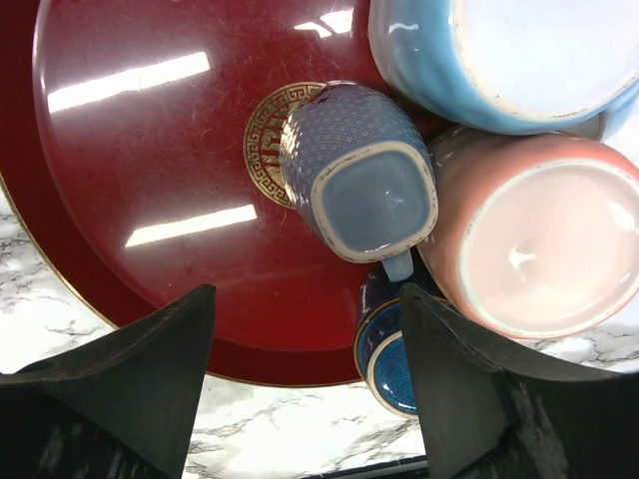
From the lens, point (475,371) is about 7.4 cm away.
When point (2,123) and point (455,331) are compared by camera distance, the farther is point (2,123).
The distance between the camera and point (266,248) comes out to 23.8 cm.
As far as I can tell, point (280,335) is 26.6 cm from the camera.
Seen from the camera, point (243,351) lies at a depth of 26.4 cm.
The depth of point (496,154) is 14.4 cm.
